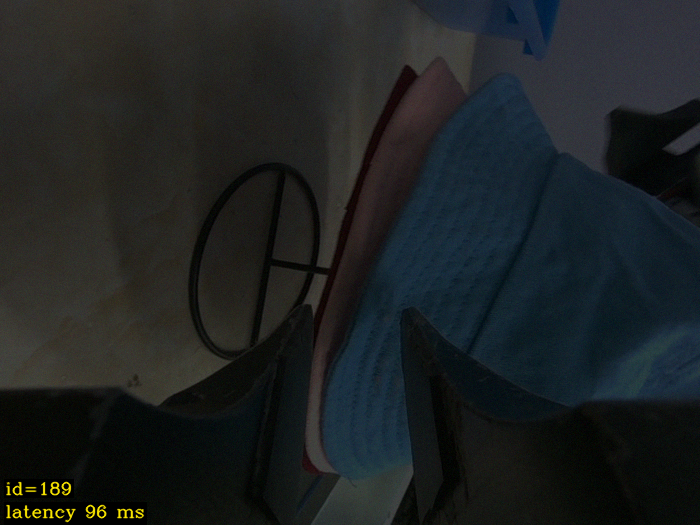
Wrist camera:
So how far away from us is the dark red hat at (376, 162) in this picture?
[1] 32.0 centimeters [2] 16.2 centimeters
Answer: 2
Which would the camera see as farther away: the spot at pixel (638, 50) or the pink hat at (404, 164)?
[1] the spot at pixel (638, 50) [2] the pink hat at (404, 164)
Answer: 1
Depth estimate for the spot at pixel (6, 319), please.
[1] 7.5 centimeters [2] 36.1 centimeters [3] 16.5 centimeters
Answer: 3
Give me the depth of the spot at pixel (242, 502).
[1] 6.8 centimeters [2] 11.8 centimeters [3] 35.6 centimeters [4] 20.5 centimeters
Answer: 1
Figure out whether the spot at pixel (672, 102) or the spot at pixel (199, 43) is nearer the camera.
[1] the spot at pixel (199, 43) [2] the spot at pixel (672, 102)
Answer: 1
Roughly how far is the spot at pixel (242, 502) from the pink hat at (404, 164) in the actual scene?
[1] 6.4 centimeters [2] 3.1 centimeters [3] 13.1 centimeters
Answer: 3
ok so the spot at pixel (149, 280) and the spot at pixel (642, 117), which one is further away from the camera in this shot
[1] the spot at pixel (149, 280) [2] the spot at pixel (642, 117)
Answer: 2
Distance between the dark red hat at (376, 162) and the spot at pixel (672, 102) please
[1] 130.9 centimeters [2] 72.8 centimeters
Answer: 2
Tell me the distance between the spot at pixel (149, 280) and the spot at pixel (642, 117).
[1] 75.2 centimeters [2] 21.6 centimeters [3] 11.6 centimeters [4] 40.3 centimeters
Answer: 4
